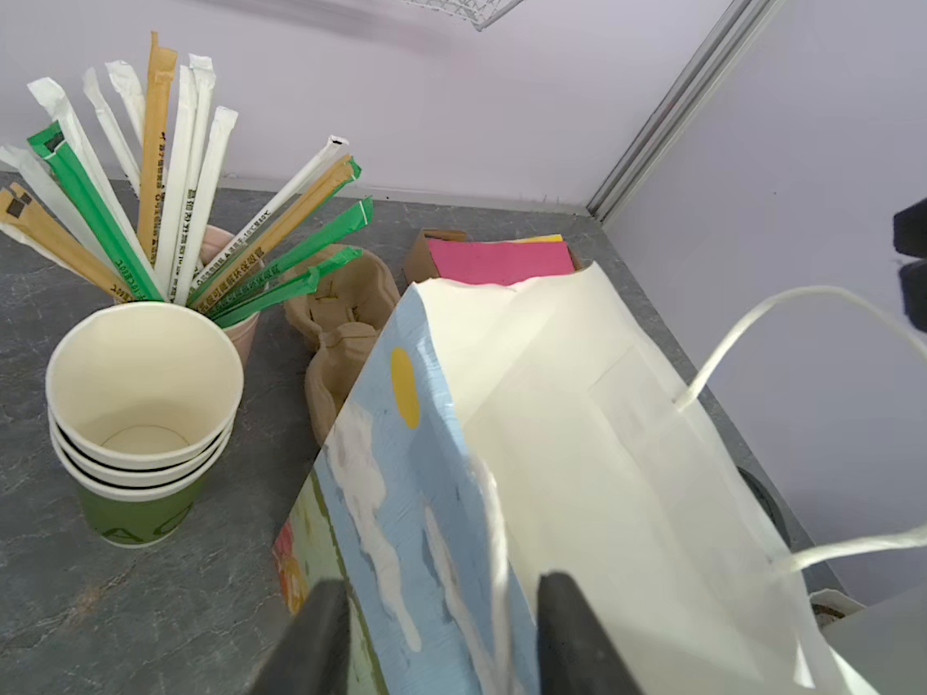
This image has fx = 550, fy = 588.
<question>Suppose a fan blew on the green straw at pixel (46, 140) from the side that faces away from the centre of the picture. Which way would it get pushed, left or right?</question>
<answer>Right</answer>
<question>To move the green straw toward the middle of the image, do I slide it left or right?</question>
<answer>Right</answer>
